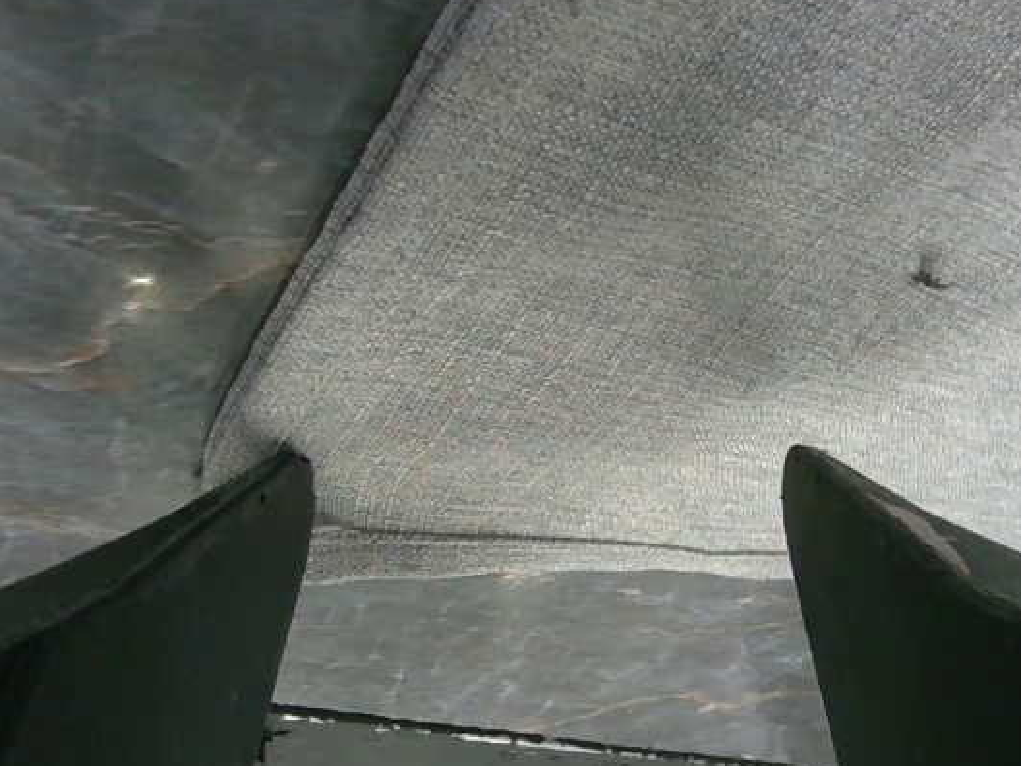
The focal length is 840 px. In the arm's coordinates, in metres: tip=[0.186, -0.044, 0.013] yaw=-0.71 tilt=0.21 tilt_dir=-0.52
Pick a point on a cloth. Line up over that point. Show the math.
Cloth: at (867, 176)
Going straight down, the gripper lands at: (531, 423)
Gap right in the picture ≈ 0.052 m
Gap up in the picture ≈ 0.050 m
Picture right, in the arm's axes = (cos(yaw), sin(yaw)) = (cos(-0.71), sin(-0.71)) = (0.758, -0.652)
Picture up, in the arm's axes = (-sin(yaw), cos(yaw)) = (0.652, 0.758)
Move = gap right · picture right + gap up · picture up = 0.052 · (0.758, -0.652) + 0.050 · (0.652, 0.758) = (0.072, 0.004) m
Goal = tip + move = (0.186, -0.044) + (0.072, 0.004) = (0.258, -0.040) m
Distance to move = √(0.072² + 0.004²) = 0.072 m
Lined up already (within 0.02 m)? 0.072 ≥ 0.02, so no
